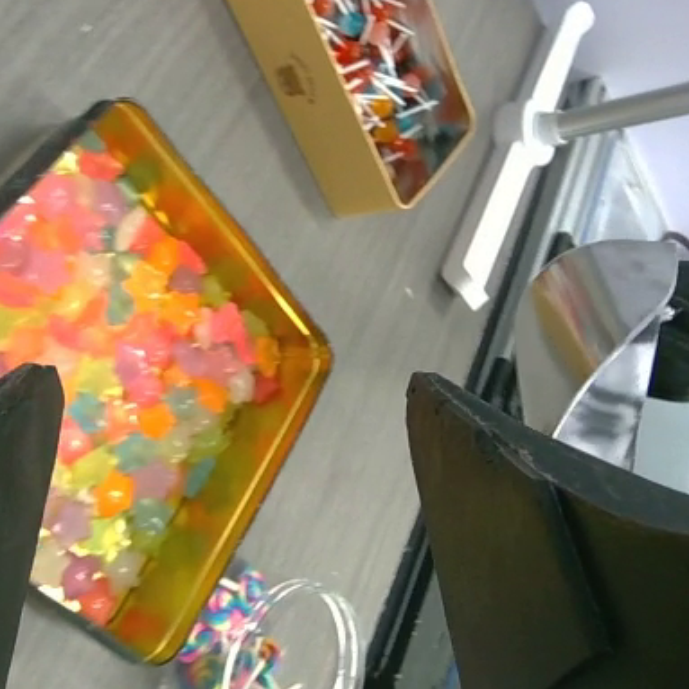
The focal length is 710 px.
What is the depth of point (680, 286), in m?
0.22
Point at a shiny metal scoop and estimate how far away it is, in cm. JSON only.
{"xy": [590, 313], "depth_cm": 18.5}
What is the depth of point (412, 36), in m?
0.46
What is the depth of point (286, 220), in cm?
41.7
